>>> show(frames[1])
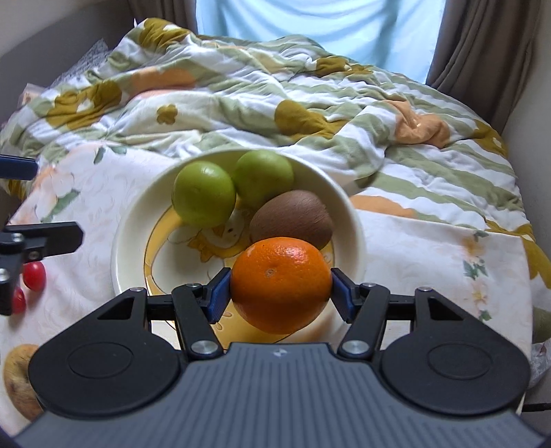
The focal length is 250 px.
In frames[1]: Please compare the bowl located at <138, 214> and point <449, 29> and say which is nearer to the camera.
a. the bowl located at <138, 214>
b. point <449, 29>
a. the bowl located at <138, 214>
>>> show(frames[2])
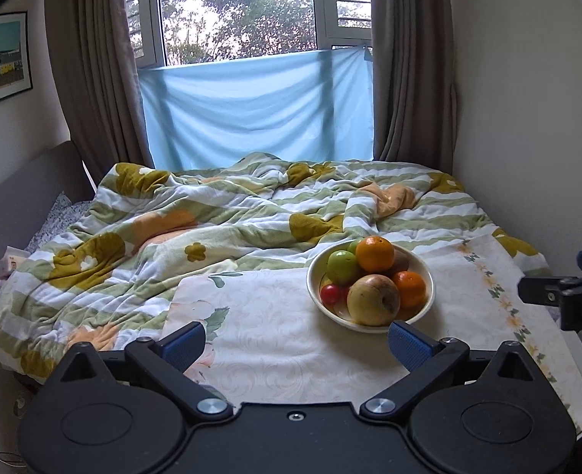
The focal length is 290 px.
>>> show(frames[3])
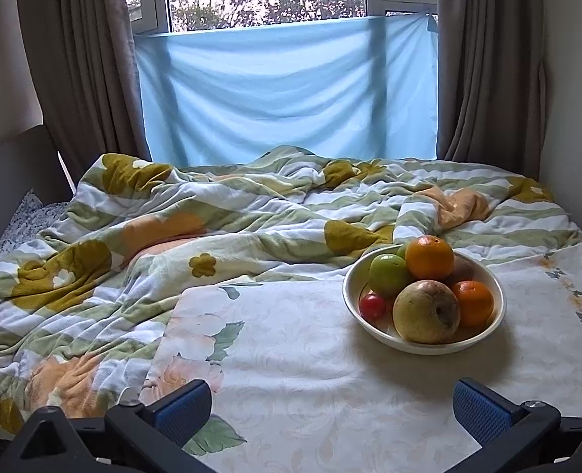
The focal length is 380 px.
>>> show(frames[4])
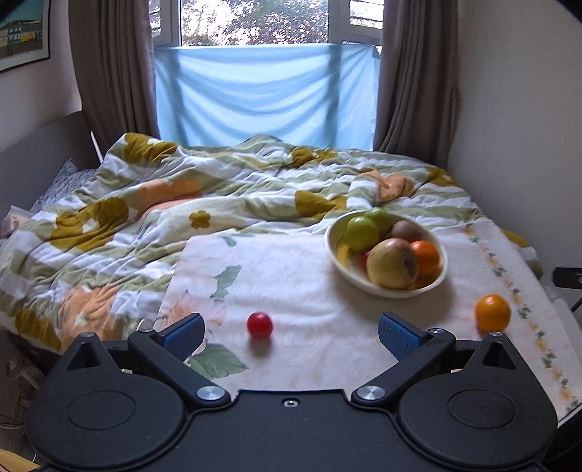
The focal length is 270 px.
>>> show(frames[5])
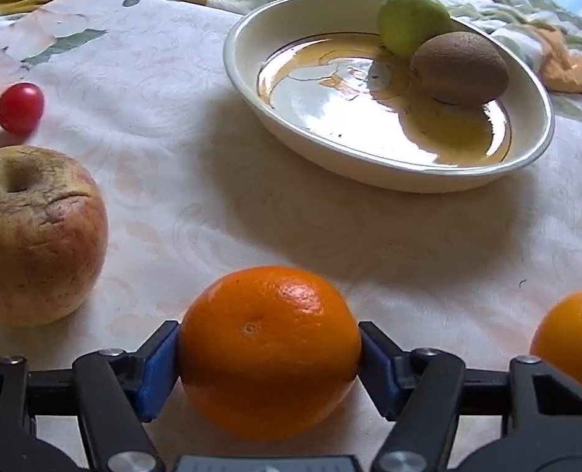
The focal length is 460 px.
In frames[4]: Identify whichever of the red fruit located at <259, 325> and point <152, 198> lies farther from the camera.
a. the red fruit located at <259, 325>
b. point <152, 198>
b. point <152, 198>
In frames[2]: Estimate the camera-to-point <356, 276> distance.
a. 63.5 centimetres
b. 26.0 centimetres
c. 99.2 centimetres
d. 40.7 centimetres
d. 40.7 centimetres
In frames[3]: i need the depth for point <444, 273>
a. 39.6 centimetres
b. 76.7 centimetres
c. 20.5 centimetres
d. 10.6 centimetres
a. 39.6 centimetres
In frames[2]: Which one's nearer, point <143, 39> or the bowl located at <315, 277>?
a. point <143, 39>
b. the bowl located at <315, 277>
b. the bowl located at <315, 277>
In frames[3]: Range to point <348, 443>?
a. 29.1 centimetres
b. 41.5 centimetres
a. 29.1 centimetres
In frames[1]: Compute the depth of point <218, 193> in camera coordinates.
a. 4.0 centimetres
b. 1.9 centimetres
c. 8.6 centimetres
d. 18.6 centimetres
d. 18.6 centimetres
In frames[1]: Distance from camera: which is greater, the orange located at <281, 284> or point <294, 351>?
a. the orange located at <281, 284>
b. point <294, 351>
a. the orange located at <281, 284>
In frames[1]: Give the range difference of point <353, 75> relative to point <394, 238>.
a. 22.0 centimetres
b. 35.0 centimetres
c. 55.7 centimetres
c. 55.7 centimetres
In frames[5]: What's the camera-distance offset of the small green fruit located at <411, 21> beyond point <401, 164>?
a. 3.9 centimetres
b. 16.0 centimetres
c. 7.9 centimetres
c. 7.9 centimetres
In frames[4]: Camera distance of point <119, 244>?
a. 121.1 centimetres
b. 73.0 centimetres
b. 73.0 centimetres
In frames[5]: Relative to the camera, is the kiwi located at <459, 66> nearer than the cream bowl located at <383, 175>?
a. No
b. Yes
a. No
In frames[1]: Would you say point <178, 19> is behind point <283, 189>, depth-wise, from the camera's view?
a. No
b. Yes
b. Yes
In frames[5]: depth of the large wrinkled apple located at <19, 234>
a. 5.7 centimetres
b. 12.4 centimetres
b. 12.4 centimetres
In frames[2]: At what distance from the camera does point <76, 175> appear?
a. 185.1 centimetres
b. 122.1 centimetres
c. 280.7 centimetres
b. 122.1 centimetres
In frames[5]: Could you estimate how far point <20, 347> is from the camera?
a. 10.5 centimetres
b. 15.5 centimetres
b. 15.5 centimetres
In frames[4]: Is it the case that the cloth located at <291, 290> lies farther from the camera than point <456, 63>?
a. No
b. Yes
a. No
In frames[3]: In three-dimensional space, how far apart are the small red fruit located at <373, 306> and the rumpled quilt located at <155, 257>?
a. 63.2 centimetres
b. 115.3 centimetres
a. 63.2 centimetres
